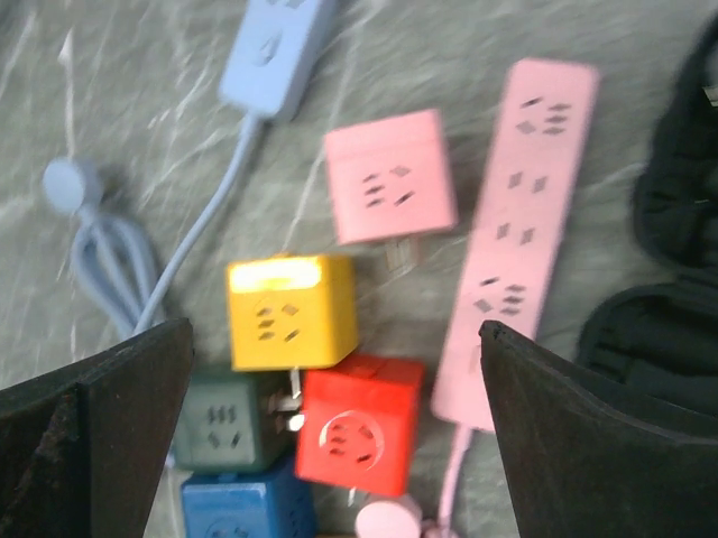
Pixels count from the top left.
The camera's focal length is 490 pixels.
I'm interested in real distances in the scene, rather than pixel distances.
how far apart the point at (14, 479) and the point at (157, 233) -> Somewhere around 289mm.
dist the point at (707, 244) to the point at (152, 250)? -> Around 337mm.
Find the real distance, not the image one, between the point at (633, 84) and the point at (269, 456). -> Looks like 294mm.
